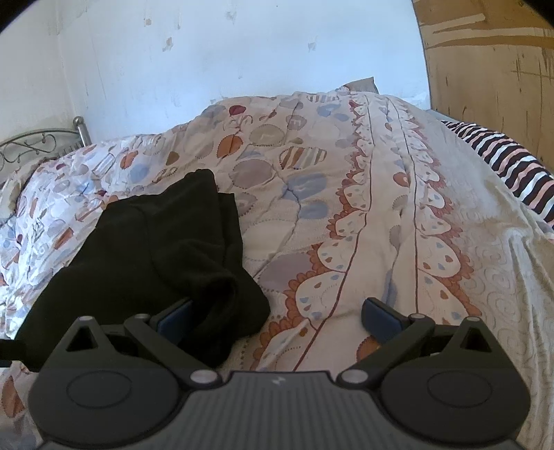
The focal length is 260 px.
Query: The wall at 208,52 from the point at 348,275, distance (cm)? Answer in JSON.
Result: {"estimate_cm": 145.2}
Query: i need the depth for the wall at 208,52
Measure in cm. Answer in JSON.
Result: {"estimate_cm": 107.4}
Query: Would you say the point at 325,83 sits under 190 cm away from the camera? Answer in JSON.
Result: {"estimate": true}
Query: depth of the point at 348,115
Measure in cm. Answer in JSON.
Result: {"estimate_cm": 45.7}
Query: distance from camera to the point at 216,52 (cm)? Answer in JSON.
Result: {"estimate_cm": 107.5}
